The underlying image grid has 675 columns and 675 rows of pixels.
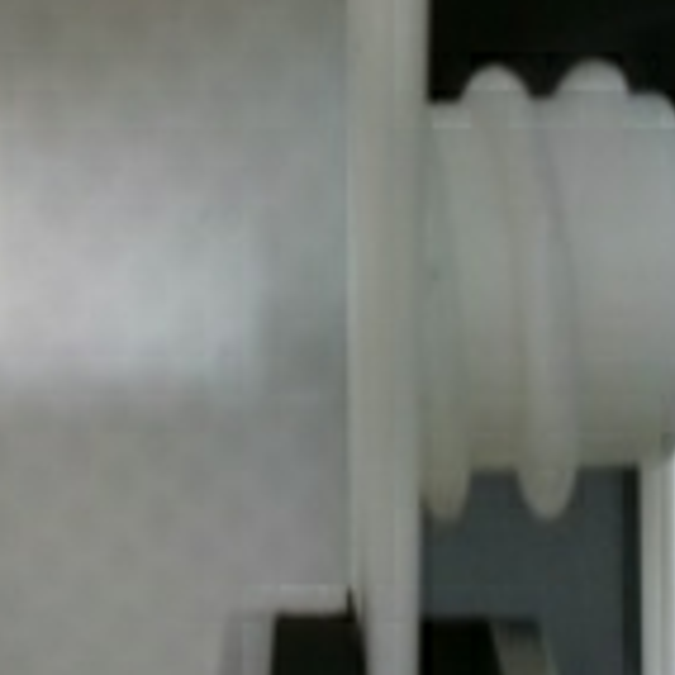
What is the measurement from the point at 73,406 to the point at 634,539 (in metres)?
0.083

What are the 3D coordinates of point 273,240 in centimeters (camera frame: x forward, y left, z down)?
(10.2, 0.9, -0.7)

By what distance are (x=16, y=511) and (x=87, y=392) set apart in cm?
1.6

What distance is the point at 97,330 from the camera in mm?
104

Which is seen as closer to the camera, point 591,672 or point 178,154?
point 178,154

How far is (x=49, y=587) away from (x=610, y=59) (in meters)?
0.090

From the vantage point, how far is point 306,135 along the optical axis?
0.322 feet

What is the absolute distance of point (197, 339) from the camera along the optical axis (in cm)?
10.5

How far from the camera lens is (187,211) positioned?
0.330ft

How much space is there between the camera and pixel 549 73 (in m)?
0.098

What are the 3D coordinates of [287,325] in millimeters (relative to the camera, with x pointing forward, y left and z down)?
(105, 7, -1)

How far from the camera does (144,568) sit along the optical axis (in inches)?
4.43

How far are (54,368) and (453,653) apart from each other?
60 millimetres

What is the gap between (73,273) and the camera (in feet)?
0.334

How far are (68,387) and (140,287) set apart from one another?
0.014 meters

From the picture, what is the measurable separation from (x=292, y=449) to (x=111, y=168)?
33mm

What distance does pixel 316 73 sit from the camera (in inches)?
3.76

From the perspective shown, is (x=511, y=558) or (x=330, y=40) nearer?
(x=330, y=40)

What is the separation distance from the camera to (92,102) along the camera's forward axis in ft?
0.312

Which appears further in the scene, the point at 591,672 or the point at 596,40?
the point at 591,672

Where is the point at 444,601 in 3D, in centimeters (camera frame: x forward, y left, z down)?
(11.6, -1.6, 2.3)
